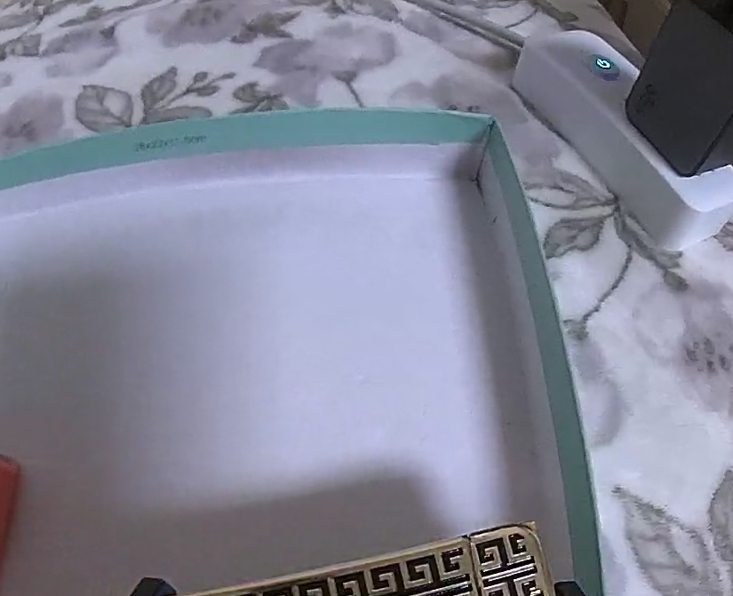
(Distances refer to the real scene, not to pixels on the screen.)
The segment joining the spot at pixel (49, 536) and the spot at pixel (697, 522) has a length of 20.1 centimetres.
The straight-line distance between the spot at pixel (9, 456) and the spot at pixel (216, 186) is 11.8 centimetres.
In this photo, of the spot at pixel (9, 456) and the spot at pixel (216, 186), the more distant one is the spot at pixel (216, 186).
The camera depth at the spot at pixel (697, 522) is 14.2 centimetres.
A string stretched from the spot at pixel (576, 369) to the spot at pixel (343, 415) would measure 7.7 centimetres.
